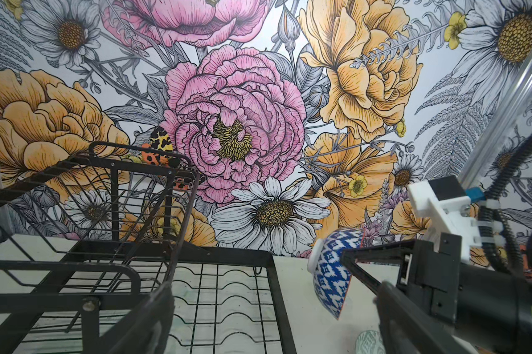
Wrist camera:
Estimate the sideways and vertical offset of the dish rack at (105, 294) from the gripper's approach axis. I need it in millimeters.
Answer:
The in-plane displacement from the gripper axis to the dish rack at (105, 294) amounts to 137 millimeters left and 64 millimeters down.
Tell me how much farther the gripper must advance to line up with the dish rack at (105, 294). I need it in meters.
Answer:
Along the tool axis, the dish rack at (105, 294) sits beyond the tool tip by 0.046 meters.
